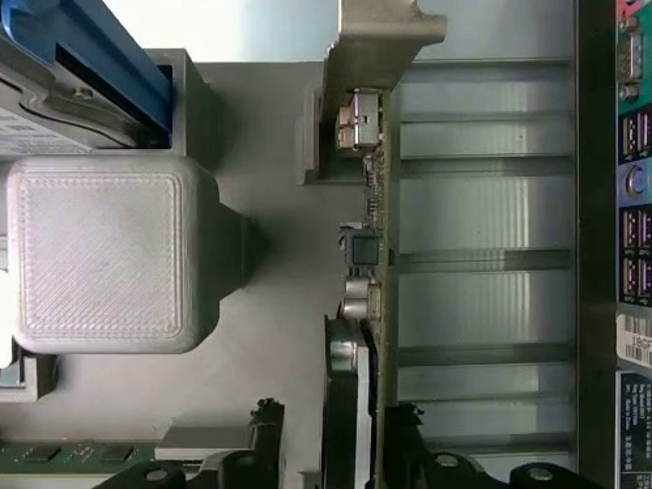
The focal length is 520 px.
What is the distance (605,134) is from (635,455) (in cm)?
12.9

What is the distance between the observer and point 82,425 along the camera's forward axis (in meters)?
0.208

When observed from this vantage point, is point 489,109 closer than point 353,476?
No

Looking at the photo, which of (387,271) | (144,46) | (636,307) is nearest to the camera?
(387,271)

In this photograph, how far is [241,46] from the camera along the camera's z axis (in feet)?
0.709

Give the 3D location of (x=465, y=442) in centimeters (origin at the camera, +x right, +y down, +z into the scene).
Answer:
(6.0, 8.5, 21.9)

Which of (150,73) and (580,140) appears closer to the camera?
(150,73)

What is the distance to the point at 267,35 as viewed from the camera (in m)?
0.216

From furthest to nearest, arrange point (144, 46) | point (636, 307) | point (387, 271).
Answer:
point (144, 46), point (636, 307), point (387, 271)

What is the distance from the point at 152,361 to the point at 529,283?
0.162m

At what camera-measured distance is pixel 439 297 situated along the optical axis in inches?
8.62

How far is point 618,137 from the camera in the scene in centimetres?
20.4

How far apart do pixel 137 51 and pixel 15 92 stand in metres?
0.040

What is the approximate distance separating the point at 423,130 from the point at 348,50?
124 millimetres

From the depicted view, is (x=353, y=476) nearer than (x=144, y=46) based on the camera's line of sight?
Yes

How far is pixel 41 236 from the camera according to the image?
0.230ft

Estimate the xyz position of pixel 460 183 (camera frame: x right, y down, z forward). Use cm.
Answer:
(5.6, -2.5, 21.9)

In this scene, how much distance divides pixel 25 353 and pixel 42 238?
0.521 ft

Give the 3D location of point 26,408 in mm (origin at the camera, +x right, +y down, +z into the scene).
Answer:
(-126, 69, 207)

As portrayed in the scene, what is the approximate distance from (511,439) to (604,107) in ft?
0.460

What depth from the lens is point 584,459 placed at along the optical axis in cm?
20.7

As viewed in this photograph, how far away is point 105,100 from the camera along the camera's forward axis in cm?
12.9

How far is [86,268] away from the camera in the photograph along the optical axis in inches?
2.76
